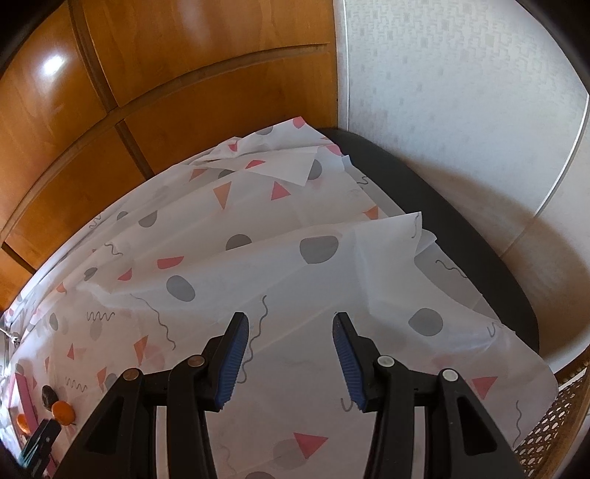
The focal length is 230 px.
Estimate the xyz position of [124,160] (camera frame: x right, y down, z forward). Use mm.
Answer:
(-264, -154, 266)

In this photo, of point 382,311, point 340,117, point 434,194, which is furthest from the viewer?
point 340,117

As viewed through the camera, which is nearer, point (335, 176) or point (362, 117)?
point (335, 176)

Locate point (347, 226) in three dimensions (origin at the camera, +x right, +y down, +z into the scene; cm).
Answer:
(4.4, -2.4, 17.2)

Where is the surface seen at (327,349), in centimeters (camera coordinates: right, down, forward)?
(3.1, 7.8, 17.8)

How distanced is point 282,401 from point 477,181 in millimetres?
339

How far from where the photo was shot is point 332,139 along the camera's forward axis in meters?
0.365

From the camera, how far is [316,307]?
19.4 centimetres

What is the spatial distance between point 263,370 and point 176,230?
192 millimetres

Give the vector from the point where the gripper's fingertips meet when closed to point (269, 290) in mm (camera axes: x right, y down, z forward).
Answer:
(-19, -8, 61)

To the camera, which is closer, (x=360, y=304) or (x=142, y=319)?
(x=360, y=304)

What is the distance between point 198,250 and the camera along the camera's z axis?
24.8 centimetres

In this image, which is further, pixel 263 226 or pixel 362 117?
pixel 362 117

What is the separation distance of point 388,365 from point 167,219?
27.3 cm

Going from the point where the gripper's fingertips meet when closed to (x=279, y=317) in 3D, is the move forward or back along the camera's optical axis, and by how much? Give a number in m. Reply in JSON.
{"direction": "forward", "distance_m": 0.066}

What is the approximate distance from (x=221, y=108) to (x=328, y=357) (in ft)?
1.212

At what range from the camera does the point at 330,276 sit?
180 millimetres

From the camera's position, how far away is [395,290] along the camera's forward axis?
0.542 ft

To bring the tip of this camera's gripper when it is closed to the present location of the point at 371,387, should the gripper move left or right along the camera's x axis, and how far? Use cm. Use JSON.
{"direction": "right", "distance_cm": 2.7}

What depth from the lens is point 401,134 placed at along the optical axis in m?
0.298

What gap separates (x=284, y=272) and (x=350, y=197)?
5.75 inches

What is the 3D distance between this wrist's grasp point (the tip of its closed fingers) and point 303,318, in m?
0.067

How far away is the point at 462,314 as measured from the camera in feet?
0.488

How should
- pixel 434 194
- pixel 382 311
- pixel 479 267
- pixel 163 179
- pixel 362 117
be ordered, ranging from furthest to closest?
pixel 362 117 > pixel 163 179 > pixel 434 194 > pixel 479 267 > pixel 382 311

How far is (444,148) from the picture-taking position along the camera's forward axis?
236 mm

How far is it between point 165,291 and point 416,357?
242 millimetres

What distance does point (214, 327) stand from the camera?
0.199m
